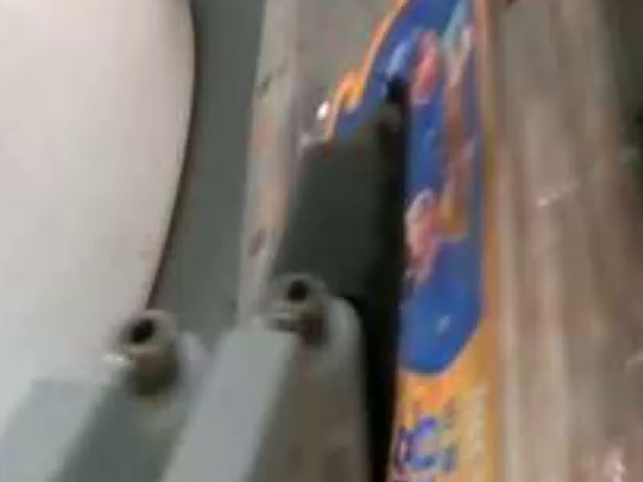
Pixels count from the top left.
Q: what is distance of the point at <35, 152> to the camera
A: ~25.1 centimeters
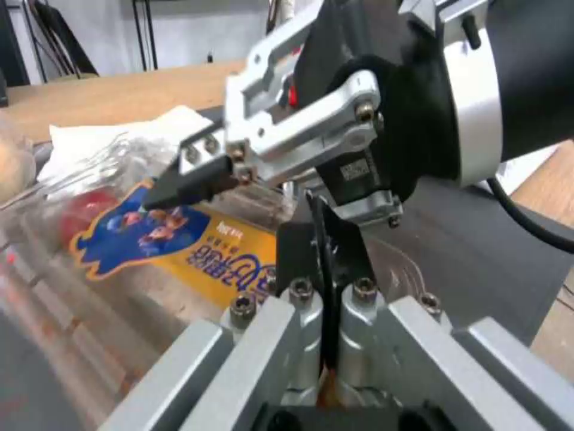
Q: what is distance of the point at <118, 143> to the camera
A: ~26.3 centimeters
